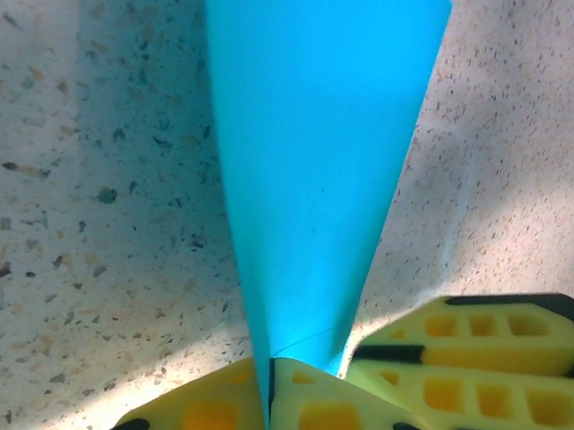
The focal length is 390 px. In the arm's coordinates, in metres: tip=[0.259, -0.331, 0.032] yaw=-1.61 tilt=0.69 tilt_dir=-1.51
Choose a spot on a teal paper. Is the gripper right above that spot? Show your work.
Teal paper: pixel (321, 79)
Spot straight below the gripper: (220, 333)
Gap right in the picture ≈ 0.031 m
Gap up in the picture ≈ 0.066 m
Picture right, in the arm's axes = (cos(yaw), sin(yaw)) = (cos(-1.61), sin(-1.61)) = (-0.039, -0.999)
Picture up, in the arm's axes = (-sin(yaw), cos(yaw)) = (0.999, -0.039)
Move = gap right × picture right + gap up × picture up = 0.031 × (-0.039, -0.999) + 0.066 × (0.999, -0.039) = (0.065, -0.034) m
Target = tip + move = (0.259, -0.331) + (0.065, -0.034) = (0.324, -0.365) m
Distance to move = √(0.065² + (-0.034)²) = 0.073 m
Lined up (within 0.02 m)? 0.073 ≥ 0.02, so no
